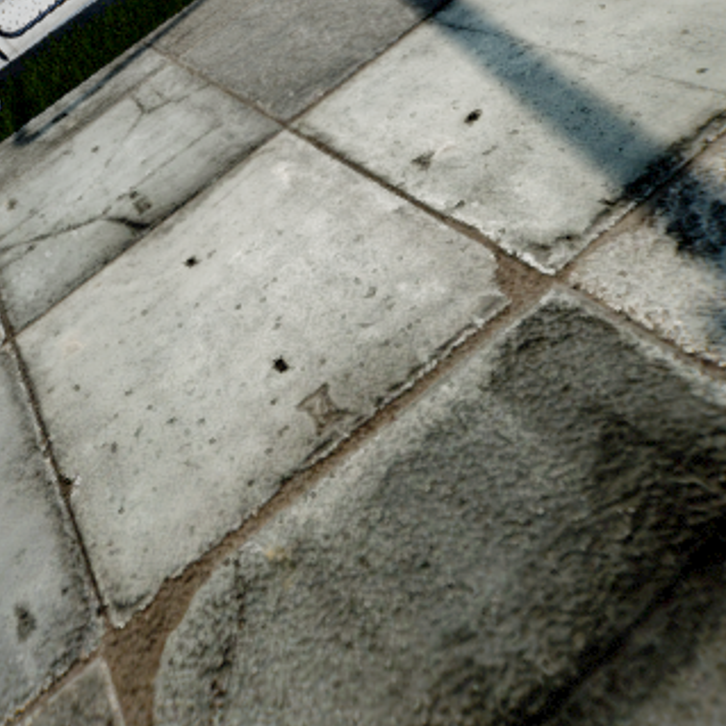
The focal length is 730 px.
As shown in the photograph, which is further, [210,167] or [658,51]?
[210,167]

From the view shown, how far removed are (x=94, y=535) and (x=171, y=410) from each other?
0.55 metres

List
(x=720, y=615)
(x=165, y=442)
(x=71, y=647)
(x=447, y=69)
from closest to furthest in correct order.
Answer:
1. (x=720, y=615)
2. (x=71, y=647)
3. (x=165, y=442)
4. (x=447, y=69)

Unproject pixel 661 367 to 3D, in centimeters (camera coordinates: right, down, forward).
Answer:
(86, 1, 217)

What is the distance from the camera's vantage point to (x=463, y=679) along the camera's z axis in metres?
1.86

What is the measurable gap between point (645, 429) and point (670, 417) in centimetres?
7

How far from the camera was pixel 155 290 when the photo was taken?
138 inches

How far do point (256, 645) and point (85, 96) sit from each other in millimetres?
5033

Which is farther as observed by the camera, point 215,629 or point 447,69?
point 447,69

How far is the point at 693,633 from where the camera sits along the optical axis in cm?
173

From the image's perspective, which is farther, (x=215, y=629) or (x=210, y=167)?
(x=210, y=167)

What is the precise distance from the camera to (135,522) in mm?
2614

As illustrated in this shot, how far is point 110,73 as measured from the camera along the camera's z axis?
5.79 meters

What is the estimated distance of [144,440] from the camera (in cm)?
286

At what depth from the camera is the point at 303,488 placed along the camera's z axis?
2.41 m

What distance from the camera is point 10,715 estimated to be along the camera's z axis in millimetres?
2317

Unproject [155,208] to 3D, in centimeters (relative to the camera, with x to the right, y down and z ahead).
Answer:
(-118, -89, 402)

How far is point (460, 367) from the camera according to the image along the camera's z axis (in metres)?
2.46

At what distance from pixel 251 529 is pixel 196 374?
2.75 ft

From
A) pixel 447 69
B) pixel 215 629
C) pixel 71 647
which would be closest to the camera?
pixel 215 629

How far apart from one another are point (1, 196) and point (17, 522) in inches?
124

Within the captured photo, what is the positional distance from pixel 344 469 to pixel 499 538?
57 cm

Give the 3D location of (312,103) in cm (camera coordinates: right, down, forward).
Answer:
(-29, -148, 404)
